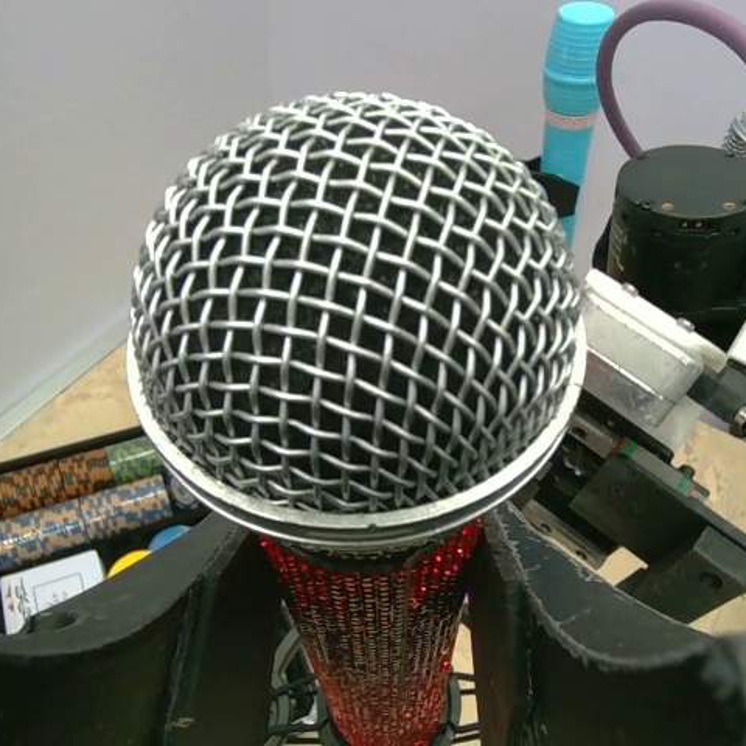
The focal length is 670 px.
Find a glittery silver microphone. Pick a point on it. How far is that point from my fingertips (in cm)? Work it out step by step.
Where the fingertips would meet: at (375, 488), depth ≈ 14.8 cm
Glittery silver microphone: at (358, 353), depth ≈ 6.4 cm
Ahead = object depth - fingertip depth = 6.4 - 14.8 = -8.4 cm
Right of the fingertips ≈ 0.3 cm
Down from the fingertips ≈ -2.7 cm
Distance = sqrt(ahead^2 + right^2 + down^2) = sqrt((-8.4)^2 + 0.3^2 + (-2.7)^2) = 8.8 cm
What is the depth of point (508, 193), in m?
0.07
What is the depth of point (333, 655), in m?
0.11
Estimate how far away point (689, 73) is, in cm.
59.3
